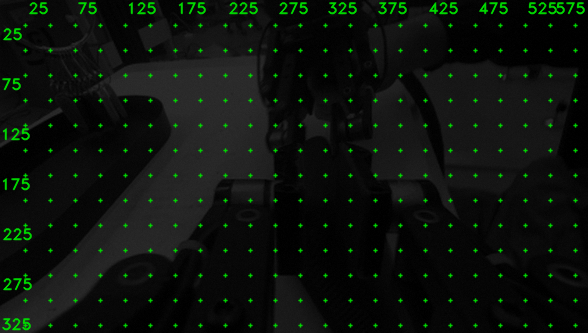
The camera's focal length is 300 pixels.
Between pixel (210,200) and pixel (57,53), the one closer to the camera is pixel (210,200).
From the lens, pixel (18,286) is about 20.9 centimeters away.
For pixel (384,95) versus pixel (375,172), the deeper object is pixel (384,95).
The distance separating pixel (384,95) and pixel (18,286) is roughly 40.7 centimeters.
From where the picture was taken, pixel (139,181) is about 30.1 centimeters away.
